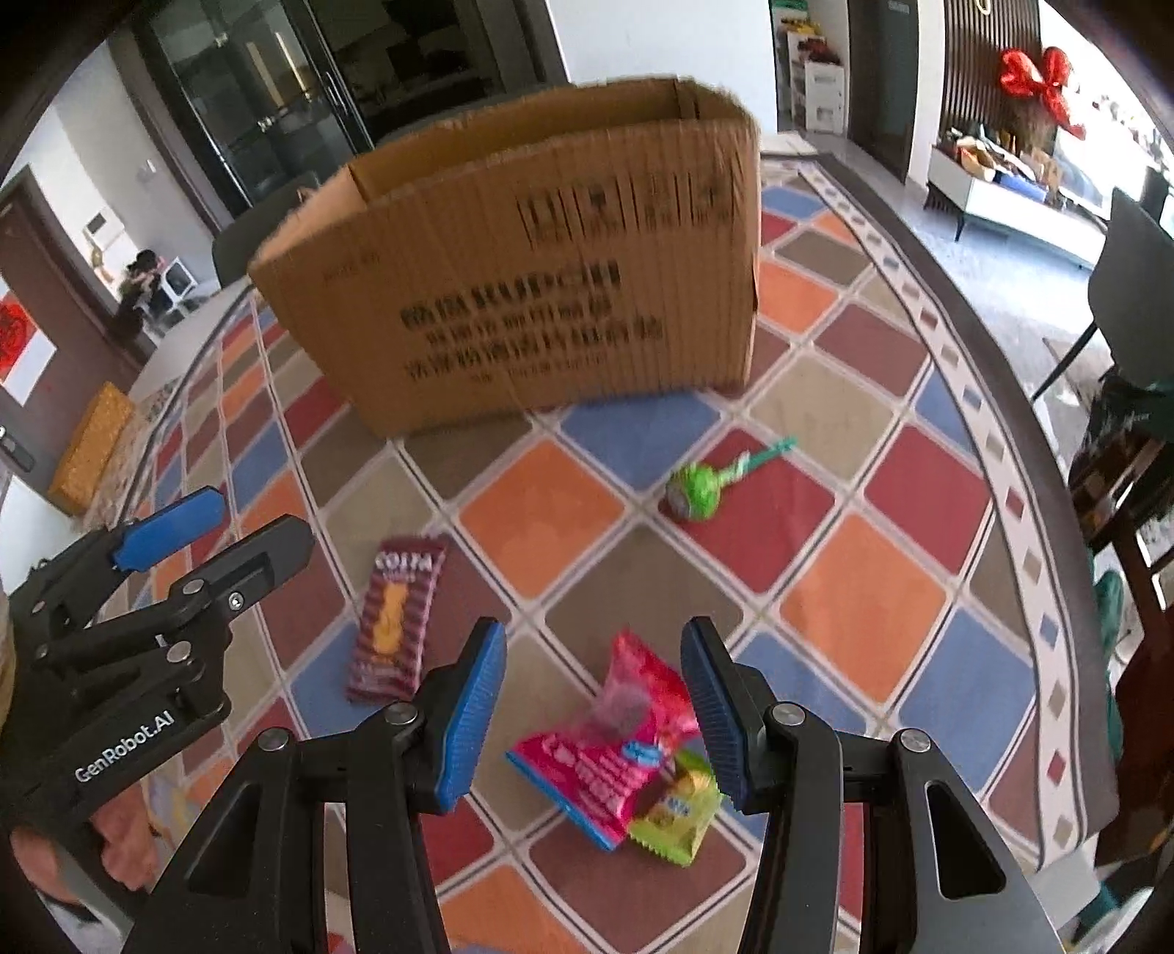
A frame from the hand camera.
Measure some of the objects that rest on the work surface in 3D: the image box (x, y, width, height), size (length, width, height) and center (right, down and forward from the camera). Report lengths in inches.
green lollipop: [665, 438, 131, 83]; [2.9, 0.8, 1.0]; [2.7, -0.2, 8.0] in

